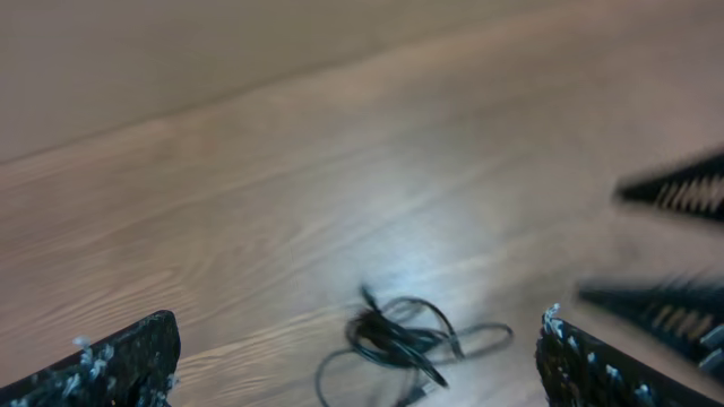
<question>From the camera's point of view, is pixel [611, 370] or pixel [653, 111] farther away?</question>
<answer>pixel [653, 111]</answer>
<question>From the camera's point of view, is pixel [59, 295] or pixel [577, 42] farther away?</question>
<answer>pixel [577, 42]</answer>
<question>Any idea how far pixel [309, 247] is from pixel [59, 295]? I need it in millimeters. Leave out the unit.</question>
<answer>355</answer>
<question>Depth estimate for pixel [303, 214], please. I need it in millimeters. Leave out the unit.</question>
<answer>537</answer>
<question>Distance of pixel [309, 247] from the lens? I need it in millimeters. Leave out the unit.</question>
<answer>521</answer>
